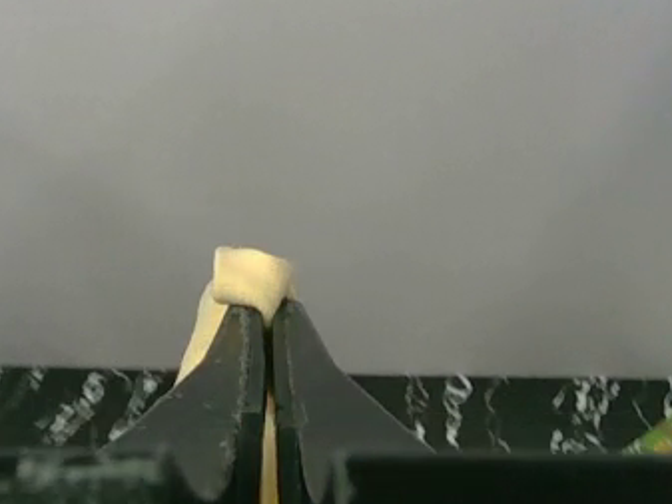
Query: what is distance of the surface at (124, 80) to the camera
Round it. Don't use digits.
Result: sixty-eight centimetres
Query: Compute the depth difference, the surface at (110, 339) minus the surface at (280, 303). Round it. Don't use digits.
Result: eighty-two centimetres
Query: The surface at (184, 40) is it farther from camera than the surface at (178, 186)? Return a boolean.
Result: false
